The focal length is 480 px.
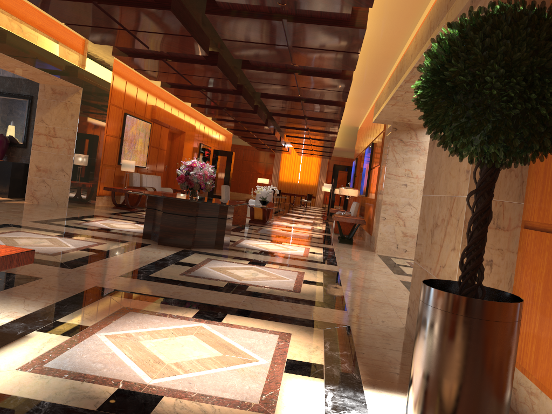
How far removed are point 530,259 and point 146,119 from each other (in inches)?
538

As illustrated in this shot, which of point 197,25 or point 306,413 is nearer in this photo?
point 306,413

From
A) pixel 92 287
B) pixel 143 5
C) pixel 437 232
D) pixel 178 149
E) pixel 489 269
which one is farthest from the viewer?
pixel 178 149

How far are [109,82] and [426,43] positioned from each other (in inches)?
360

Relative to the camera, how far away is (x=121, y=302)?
12.8ft

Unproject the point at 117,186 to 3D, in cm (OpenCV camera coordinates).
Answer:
(-446, -5, 1346)

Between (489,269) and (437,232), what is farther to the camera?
(437,232)

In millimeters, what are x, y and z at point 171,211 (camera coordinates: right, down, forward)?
(-1573, 355, 7165)

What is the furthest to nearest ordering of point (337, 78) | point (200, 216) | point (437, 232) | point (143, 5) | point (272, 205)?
1. point (272, 205)
2. point (337, 78)
3. point (200, 216)
4. point (143, 5)
5. point (437, 232)

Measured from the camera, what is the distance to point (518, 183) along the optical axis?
2940 mm

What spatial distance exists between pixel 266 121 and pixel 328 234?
677cm

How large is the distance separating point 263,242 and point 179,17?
435cm

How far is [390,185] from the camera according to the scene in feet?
32.3

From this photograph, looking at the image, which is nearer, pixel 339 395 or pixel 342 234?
pixel 339 395

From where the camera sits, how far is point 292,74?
30.3 ft

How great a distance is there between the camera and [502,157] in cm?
184

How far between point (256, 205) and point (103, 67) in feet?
17.3

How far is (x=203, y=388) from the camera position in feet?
8.26

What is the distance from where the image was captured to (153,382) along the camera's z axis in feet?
8.23

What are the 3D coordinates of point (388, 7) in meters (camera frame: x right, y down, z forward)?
(1.81, -2.89, 7.66)

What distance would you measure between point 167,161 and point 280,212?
5197mm

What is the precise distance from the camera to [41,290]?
396cm

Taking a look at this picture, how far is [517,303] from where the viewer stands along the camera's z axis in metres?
1.80
